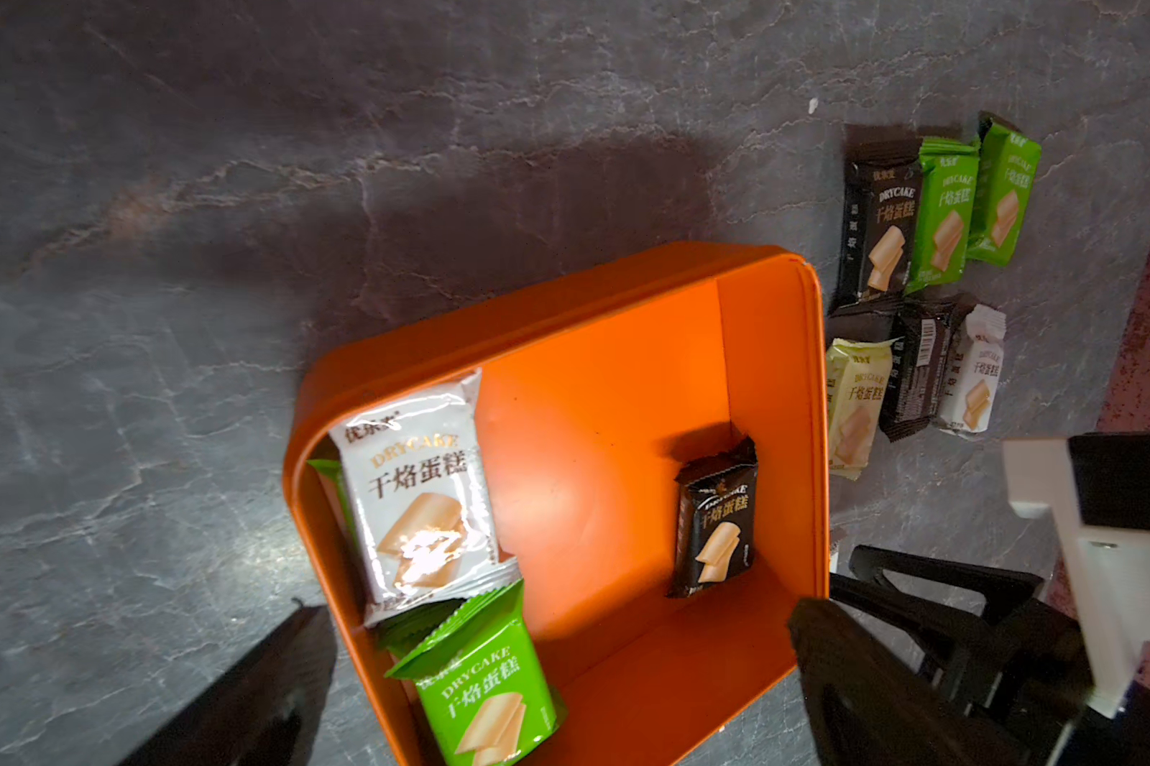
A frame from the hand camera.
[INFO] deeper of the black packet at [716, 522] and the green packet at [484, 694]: The black packet
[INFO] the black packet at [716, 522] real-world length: 6.5 cm
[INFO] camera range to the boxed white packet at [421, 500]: 15.8 cm
